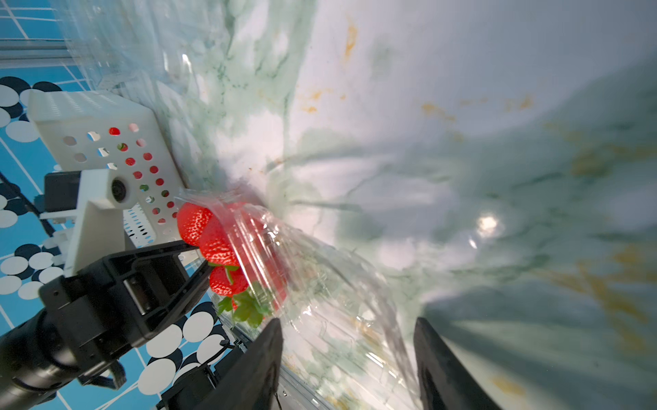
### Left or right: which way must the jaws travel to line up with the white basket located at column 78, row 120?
left

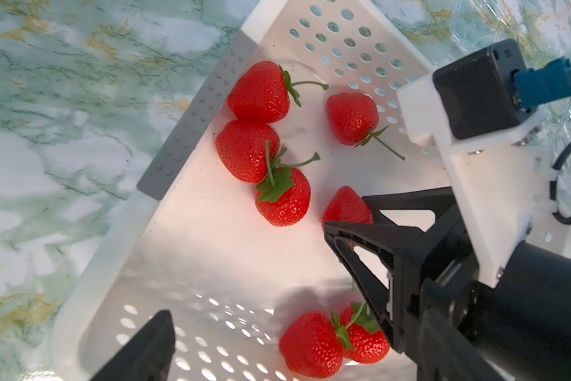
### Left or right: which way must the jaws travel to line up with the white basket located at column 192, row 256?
left

